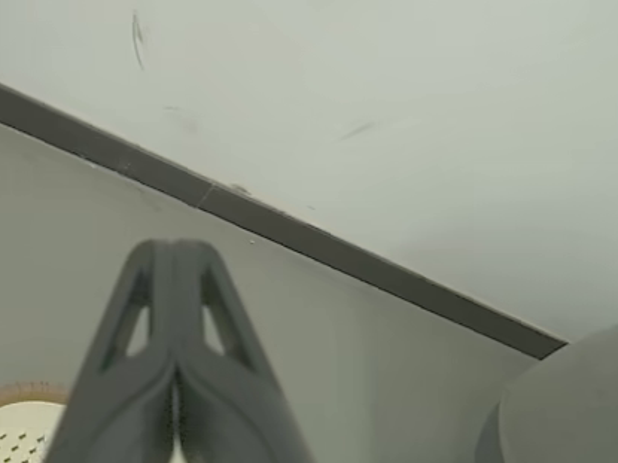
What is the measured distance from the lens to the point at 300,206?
3.066 feet

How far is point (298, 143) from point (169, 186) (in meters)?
0.170

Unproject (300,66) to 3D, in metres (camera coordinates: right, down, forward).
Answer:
(-0.008, -0.179, 0.787)

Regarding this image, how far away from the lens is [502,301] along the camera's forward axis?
1.068m

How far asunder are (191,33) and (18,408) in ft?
1.448

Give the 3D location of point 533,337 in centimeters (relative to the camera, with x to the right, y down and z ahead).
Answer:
(31.2, 14.7, 110.6)

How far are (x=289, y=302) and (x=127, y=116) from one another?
297mm

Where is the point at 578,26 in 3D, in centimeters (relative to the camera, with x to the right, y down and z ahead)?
(26.9, -20.7, 76.2)

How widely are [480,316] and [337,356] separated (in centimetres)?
27.5

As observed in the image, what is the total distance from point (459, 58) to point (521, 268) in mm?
348

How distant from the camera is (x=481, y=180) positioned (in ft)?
2.979

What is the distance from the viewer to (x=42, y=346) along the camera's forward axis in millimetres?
672

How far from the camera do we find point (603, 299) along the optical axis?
1065 millimetres

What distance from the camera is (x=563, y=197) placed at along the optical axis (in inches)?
36.47

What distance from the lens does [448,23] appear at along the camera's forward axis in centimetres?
75.5

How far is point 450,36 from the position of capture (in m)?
0.765

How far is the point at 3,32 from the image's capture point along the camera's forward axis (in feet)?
2.440
